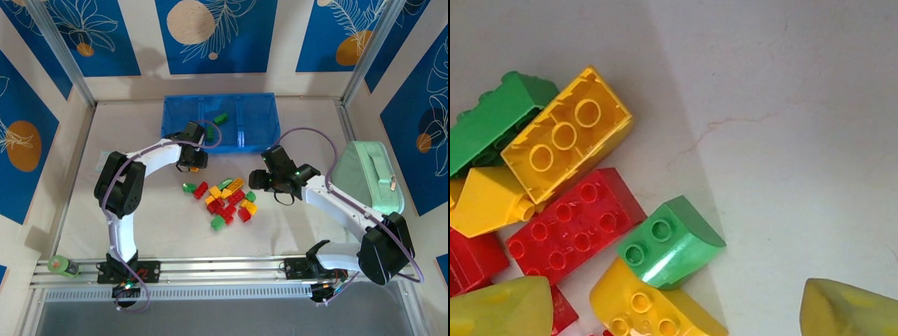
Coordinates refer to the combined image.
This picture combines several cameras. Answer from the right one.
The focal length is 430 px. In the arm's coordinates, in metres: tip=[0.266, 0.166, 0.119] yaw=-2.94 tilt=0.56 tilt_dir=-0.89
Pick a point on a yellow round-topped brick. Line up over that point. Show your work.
Yellow round-topped brick: at (657, 320)
Going straight down, the gripper lands at: (740, 224)
Error right in the picture ≈ -0.034 m
Error up in the picture ≈ -0.041 m
Picture right, in the arm's axes = (cos(yaw), sin(yaw)) = (cos(-2.94), sin(-2.94)) = (-0.980, -0.200)
Picture up, in the arm's axes = (-sin(yaw), cos(yaw)) = (0.200, -0.980)
Move = error right × picture right + error up × picture up = -0.034 × (-0.980, -0.200) + (-0.041) × (0.200, -0.980) = (0.025, 0.047) m
New position = tip + move = (0.266, 0.166) + (0.025, 0.047) = (0.291, 0.213) m
Distance to move = √(0.025² + 0.047²) = 0.053 m
Lined up to begin with (within 0.02 m)? 0.053 ≥ 0.02, so no
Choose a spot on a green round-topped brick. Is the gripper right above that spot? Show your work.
Green round-topped brick: at (671, 242)
Going straight down, the gripper lands at: (740, 224)
Error right in the picture ≈ -0.024 m
Error up in the picture ≈ -0.004 m
Picture right, in the arm's axes = (cos(yaw), sin(yaw)) = (cos(-2.94), sin(-2.94)) = (-0.980, -0.200)
Picture up, in the arm's axes = (-sin(yaw), cos(yaw)) = (0.200, -0.980)
Move = error right × picture right + error up × picture up = -0.024 × (-0.980, -0.200) + (-0.004) × (0.200, -0.980) = (0.023, 0.009) m
New position = tip + move = (0.266, 0.166) + (0.023, 0.009) = (0.289, 0.175) m
Distance to move = √(0.023² + 0.009²) = 0.025 m
Lined up (within 0.02 m)? 0.025 ≥ 0.02, so no
